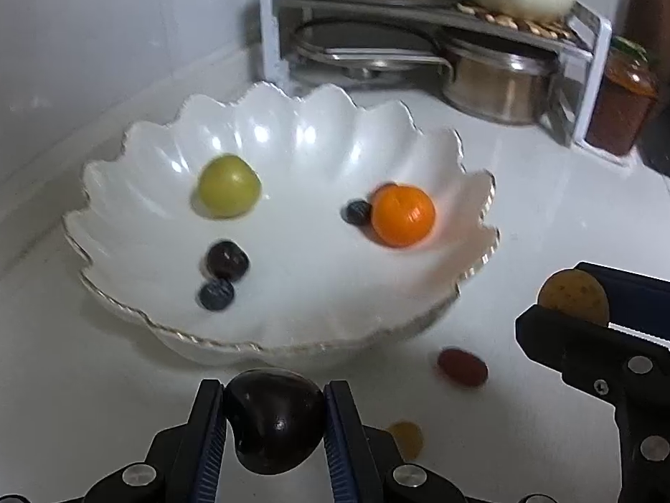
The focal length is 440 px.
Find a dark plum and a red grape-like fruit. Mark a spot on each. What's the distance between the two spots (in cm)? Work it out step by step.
Dark plum: pixel (275, 422), depth ≈ 10.6 cm
Red grape-like fruit: pixel (462, 366), depth ≈ 23.5 cm
Offset in the image plane ≈ 10.9 cm
Depth offset = 23.5 − 10.6 = 12.9 cm
Straight-line distance = √(offset in the image plane² + depth offset²) = √(10.9² + 12.9²) = 16.9 cm
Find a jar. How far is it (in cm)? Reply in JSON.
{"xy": [623, 102], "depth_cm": 36.2}
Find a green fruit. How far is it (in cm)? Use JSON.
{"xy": [227, 186], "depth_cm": 31.5}
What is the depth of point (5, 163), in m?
0.309
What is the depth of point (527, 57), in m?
0.383
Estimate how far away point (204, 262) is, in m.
0.309
